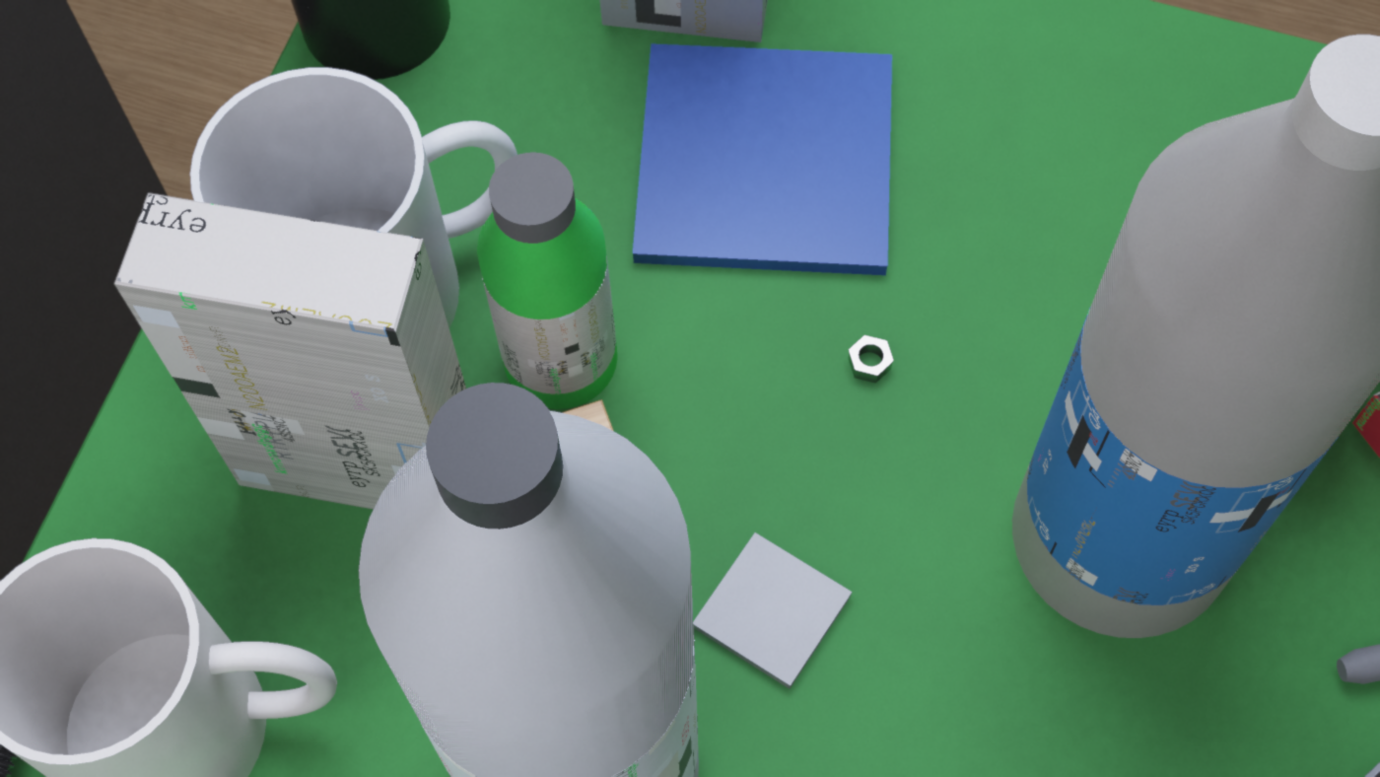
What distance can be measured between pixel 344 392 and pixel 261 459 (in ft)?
0.306

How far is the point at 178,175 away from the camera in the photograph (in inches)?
64.15

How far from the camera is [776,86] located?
820mm

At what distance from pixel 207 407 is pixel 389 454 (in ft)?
0.225

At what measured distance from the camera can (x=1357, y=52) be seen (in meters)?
0.460

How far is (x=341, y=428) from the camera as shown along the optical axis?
671 millimetres

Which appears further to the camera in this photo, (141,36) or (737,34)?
(141,36)

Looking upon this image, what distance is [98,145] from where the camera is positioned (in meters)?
1.291

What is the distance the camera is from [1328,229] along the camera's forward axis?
0.479m

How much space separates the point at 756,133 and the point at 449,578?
40.7 centimetres

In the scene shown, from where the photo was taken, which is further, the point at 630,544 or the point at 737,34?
the point at 737,34

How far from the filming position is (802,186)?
0.798 meters

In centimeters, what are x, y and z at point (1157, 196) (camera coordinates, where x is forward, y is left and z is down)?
(52.2, -13.2, -5.4)

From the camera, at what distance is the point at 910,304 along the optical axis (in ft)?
2.567

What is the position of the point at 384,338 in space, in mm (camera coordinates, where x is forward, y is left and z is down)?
(593, 98, -16)

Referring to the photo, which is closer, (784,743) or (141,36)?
(784,743)

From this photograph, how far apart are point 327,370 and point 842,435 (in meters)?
0.229
